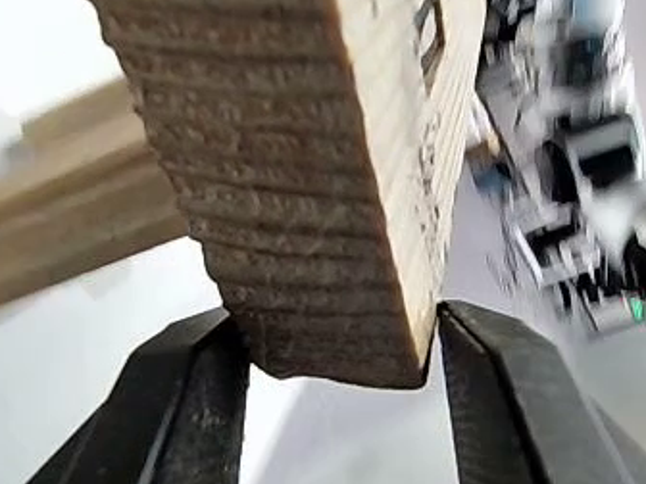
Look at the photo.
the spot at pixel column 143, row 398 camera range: 0.068 metres
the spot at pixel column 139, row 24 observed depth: 0.063 metres
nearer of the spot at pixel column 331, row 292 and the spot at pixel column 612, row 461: The spot at pixel column 612, row 461
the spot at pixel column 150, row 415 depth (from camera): 0.065 metres
